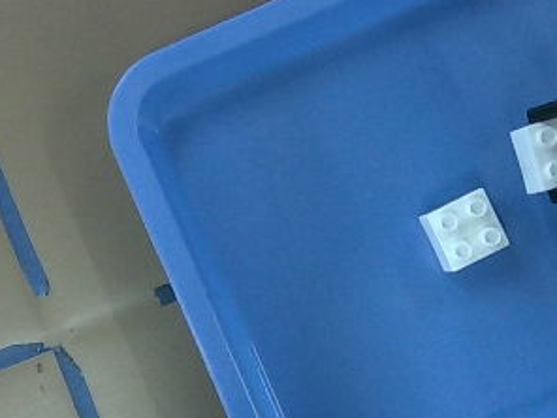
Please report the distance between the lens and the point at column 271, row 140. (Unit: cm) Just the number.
46.4
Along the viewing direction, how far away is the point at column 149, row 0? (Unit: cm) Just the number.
46.8
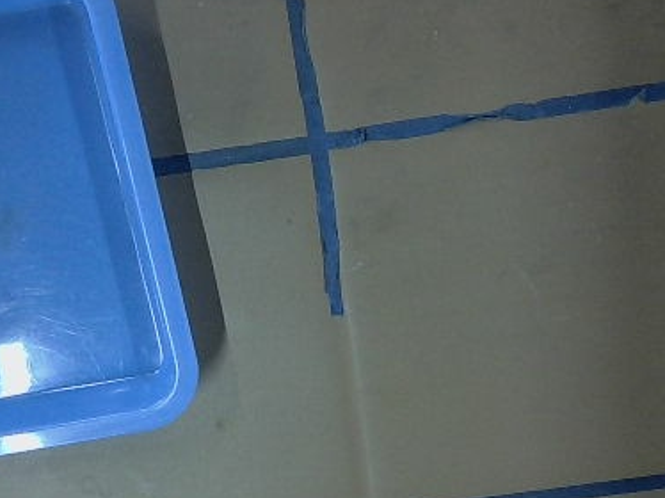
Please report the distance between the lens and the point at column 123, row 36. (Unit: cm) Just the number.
44.6
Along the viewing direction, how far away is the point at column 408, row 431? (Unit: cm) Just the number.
50.6
